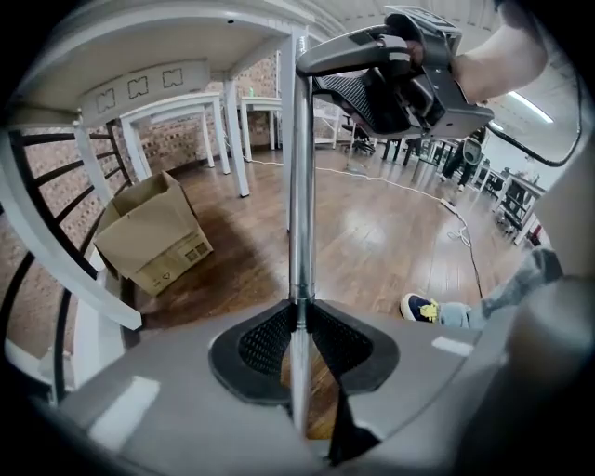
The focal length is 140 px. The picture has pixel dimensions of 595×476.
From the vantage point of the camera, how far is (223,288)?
1.363 ft

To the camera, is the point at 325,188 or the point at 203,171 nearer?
the point at 325,188

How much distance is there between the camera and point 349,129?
2022 mm

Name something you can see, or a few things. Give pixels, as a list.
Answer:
- shoe [423, 310]
- cardboard box [153, 233]
- metal handle [299, 187]

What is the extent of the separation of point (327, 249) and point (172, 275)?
605 millimetres

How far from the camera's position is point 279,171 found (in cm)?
123.5

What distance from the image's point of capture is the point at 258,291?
0.419 meters

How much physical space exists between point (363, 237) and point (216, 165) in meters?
1.840

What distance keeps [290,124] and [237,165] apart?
522 millimetres

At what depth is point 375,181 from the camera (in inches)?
45.25

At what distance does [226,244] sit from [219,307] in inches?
10.59

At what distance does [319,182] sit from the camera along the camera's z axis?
105.0 cm

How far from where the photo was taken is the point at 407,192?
3.375 feet

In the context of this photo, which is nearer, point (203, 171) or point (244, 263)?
point (244, 263)

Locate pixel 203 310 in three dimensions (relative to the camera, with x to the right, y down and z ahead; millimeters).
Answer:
(-297, 233, 353)

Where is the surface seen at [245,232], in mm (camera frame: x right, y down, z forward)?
(-243, -13, 614)

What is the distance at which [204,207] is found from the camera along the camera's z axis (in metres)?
0.771

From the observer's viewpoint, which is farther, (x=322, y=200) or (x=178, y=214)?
(x=322, y=200)
